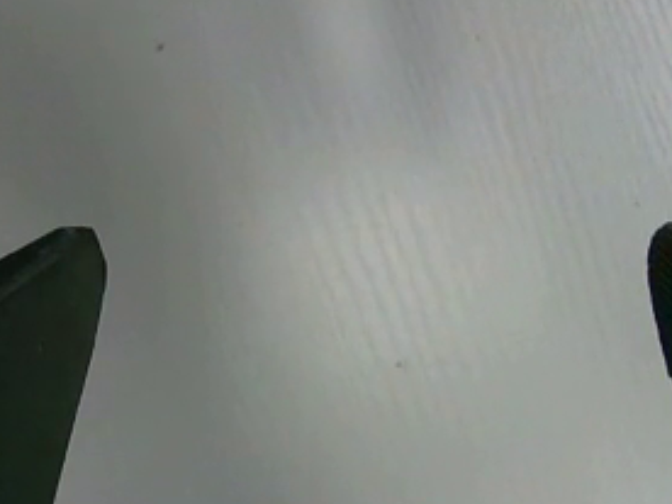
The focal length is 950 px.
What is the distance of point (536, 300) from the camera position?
0.922ft

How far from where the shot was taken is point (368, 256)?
271 millimetres

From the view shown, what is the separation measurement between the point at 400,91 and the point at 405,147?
16mm

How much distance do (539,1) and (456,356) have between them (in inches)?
4.13

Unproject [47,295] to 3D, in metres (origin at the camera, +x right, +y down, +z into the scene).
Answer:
(-0.039, 0.006, 0.130)

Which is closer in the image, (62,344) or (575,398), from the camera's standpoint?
(62,344)

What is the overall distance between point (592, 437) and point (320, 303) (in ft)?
0.314

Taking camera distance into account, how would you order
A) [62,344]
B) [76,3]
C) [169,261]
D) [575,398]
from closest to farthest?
[62,344]
[76,3]
[169,261]
[575,398]

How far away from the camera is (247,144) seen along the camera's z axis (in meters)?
0.257

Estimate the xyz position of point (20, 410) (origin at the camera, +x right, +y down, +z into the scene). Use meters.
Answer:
(-0.039, 0.019, 0.122)

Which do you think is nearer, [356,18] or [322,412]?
[356,18]

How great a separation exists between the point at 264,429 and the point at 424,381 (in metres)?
0.049

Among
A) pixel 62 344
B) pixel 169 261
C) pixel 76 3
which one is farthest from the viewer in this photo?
pixel 169 261

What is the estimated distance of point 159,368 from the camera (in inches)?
10.79

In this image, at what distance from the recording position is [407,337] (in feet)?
0.917

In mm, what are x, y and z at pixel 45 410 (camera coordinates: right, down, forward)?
(-39, 21, 131)

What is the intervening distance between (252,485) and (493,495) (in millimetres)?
73

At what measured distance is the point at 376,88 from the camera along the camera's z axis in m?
0.256

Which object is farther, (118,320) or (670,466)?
(670,466)

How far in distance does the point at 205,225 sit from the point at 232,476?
0.076m

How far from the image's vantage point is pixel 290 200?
0.263m

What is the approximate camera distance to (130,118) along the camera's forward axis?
0.252 meters

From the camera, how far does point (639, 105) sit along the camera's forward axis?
0.874 ft
